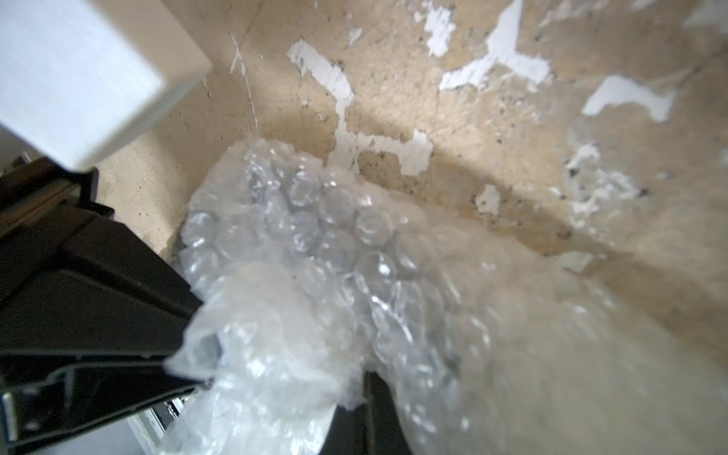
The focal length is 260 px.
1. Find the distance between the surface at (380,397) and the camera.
From where the picture was taken, the surface at (380,397) is about 7.3 cm away.
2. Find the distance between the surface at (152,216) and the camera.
From where the picture was taken, the surface at (152,216) is about 16.9 cm away.
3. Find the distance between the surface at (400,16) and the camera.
From where the picture was taken, the surface at (400,16) is about 8.3 cm away.
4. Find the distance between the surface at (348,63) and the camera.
From where the picture was taken, the surface at (348,63) is about 9.3 cm away.
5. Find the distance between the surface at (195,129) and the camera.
From where the picture was taken, the surface at (195,129) is about 13.7 cm away.
